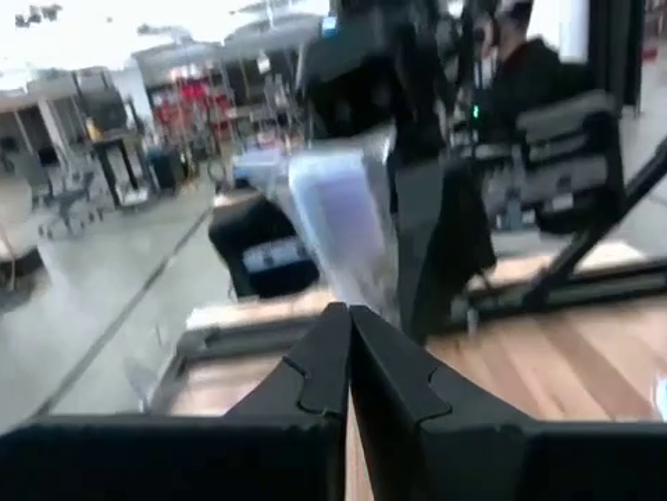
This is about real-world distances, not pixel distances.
Q1. How far is it from pixel column 118, row 177 over to pixel column 662, row 59? Answer in a sentence.
A1. The straight-line distance between pixel column 118, row 177 and pixel column 662, row 59 is 6.08 m.

Q2. How far is it from pixel column 367, row 194 over to pixel column 227, row 52? Answer in a sentence.
A2. The straight-line distance between pixel column 367, row 194 and pixel column 227, row 52 is 5.83 m.

Q3. How far is it from pixel column 221, row 121 over to pixel column 100, row 281? Answer in a sentence.
A3. The straight-line distance between pixel column 221, row 121 and pixel column 100, row 281 is 2.73 m.

